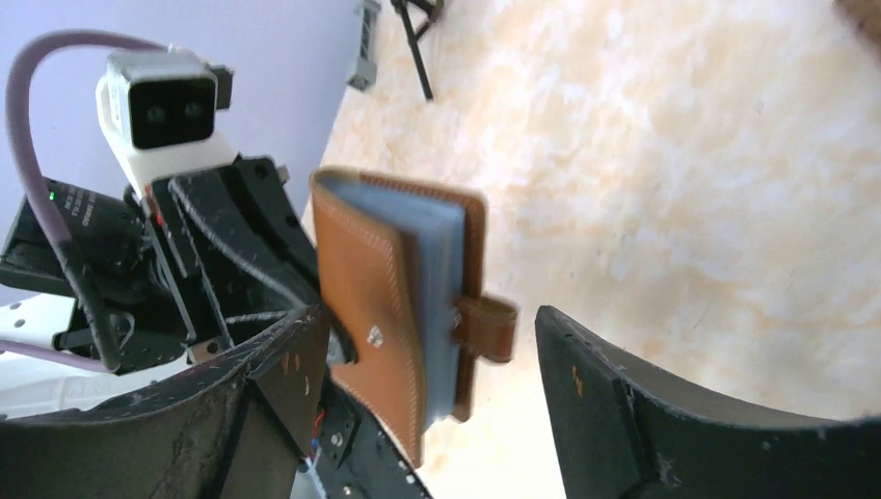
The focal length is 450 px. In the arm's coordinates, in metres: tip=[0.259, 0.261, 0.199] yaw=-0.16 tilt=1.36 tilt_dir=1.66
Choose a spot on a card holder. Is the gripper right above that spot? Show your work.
Card holder: at (399, 257)
Going straight down, the gripper lands at: (479, 325)
Gap right in the picture ≈ 0.001 m
Gap up in the picture ≈ 0.016 m
Picture right, in the arm's axes = (cos(yaw), sin(yaw)) = (cos(-0.16), sin(-0.16)) = (0.987, -0.159)
Picture up, in the arm's axes = (-sin(yaw), cos(yaw)) = (0.159, 0.987)
Move = gap right * picture right + gap up * picture up = 0.001 * (0.987, -0.159) + 0.016 * (0.159, 0.987) = (0.004, 0.016) m
Target = tip + move = (0.259, 0.261) + (0.004, 0.016) = (0.263, 0.277) m
Distance to move = sqrt(0.004^2 + 0.016^2) = 0.016 m
Lined up (within 0.02 m)? 0.016 < 0.02, so yes
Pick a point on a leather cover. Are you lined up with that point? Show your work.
Leather cover: at (365, 265)
Going straight down, the gripper lands at: (479, 325)
Gap right in the picture ≈ -0.018 m
Gap up in the picture ≈ 0.018 m
Picture right, in the arm's axes = (cos(yaw), sin(yaw)) = (cos(-0.16), sin(-0.16)) = (0.987, -0.159)
Picture up, in the arm's axes = (-sin(yaw), cos(yaw)) = (0.159, 0.987)
Move = gap right * picture right + gap up * picture up = -0.018 * (0.987, -0.159) + 0.018 * (0.159, 0.987) = (-0.015, 0.021) m
Target = tip + move = (0.259, 0.261) + (-0.015, 0.021) = (0.244, 0.282) m
Distance to move = sqrt((-0.015)^2 + 0.021^2) = 0.026 m
Lined up (within 0.02 m)? 0.026 >= 0.02, so no
